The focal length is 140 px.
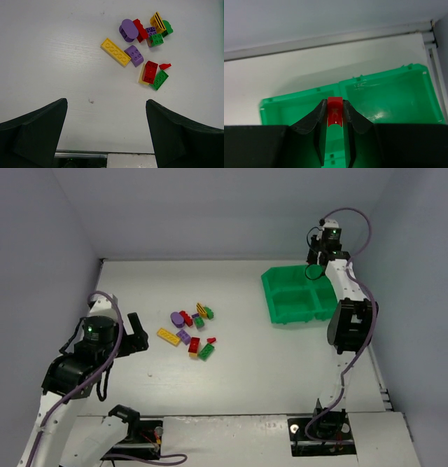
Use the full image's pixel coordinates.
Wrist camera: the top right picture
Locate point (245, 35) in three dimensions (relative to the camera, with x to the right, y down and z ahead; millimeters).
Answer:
(-195, -106, 299)

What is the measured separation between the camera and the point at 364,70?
0.32m

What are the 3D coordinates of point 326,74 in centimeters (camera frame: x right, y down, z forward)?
(-2.0, -2.0, 32.2)

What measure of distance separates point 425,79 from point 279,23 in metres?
0.30

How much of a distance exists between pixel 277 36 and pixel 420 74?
31.8cm

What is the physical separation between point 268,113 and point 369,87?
0.22 metres

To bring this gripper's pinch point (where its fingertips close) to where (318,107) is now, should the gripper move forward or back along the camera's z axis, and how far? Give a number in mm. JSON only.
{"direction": "back", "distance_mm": 32}

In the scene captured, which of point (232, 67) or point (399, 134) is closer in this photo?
point (399, 134)

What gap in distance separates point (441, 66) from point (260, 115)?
0.42m

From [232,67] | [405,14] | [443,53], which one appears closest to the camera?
[405,14]

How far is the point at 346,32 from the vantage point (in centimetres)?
33.8

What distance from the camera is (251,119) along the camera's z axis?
32.2 centimetres

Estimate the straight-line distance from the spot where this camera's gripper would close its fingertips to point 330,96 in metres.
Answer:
0.11

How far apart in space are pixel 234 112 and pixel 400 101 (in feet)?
1.27

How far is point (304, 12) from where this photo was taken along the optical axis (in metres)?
0.25

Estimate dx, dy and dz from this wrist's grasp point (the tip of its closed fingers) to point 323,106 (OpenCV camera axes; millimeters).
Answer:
(-10, -1, -31)

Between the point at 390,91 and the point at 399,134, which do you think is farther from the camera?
the point at 390,91

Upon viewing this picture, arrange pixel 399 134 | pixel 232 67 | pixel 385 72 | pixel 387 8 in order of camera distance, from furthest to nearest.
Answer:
1. pixel 232 67
2. pixel 387 8
3. pixel 385 72
4. pixel 399 134

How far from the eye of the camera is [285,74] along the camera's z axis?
1.087ft

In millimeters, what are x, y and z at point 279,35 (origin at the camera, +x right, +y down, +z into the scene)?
(-128, -110, 318)

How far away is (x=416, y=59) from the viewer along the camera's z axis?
0.31 meters

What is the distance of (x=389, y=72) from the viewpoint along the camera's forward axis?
238mm

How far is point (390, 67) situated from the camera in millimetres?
312

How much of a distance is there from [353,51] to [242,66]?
281mm

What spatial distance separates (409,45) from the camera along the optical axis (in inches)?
12.44

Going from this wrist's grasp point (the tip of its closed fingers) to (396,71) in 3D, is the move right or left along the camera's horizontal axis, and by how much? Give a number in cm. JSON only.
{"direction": "right", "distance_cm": 10.6}
